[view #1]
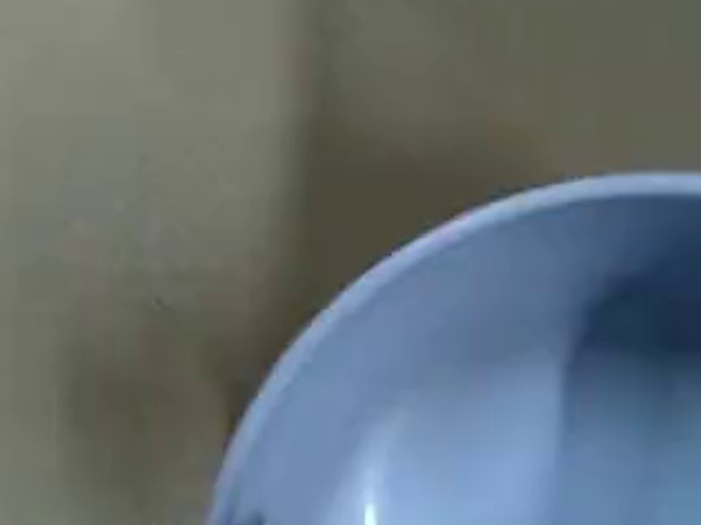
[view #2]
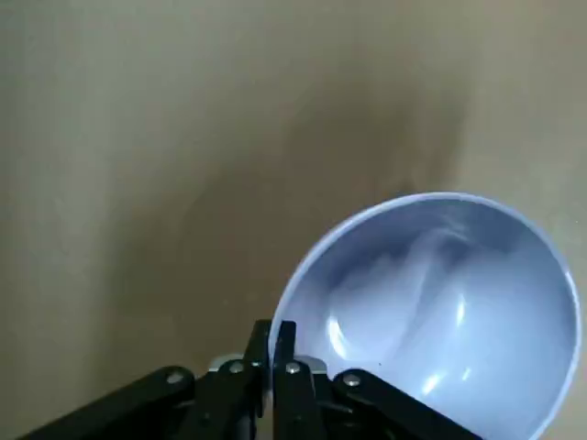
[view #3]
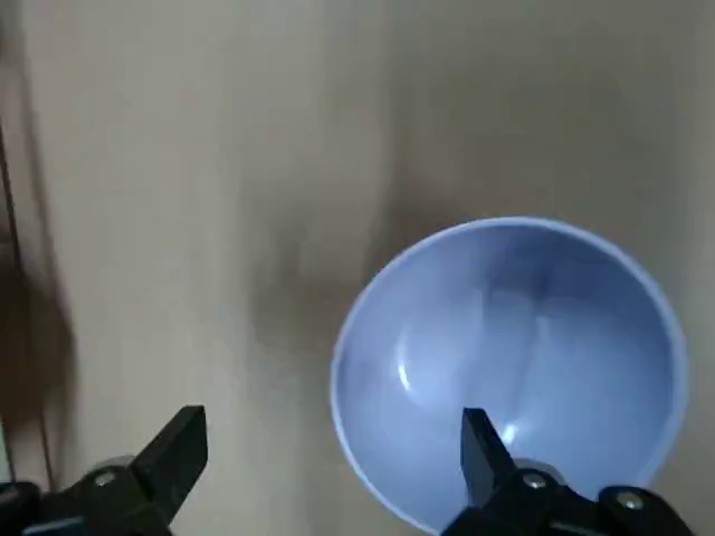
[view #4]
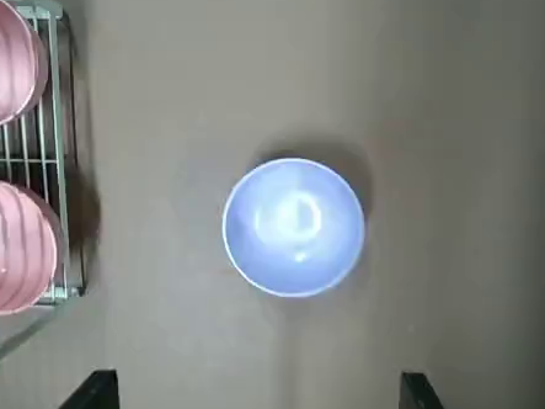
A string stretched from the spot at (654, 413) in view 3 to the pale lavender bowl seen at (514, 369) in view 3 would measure 6.0 cm.
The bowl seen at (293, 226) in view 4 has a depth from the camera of 50.9 cm.
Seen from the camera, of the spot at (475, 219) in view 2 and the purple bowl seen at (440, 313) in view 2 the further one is the purple bowl seen at (440, 313) in view 2.
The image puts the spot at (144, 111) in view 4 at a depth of 51.2 cm.
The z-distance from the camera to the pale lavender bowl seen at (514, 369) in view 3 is 21.8 cm.
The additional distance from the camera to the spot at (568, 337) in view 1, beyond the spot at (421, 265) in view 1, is 3.0 cm.
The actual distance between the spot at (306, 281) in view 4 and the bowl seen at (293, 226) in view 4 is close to 6.0 cm.
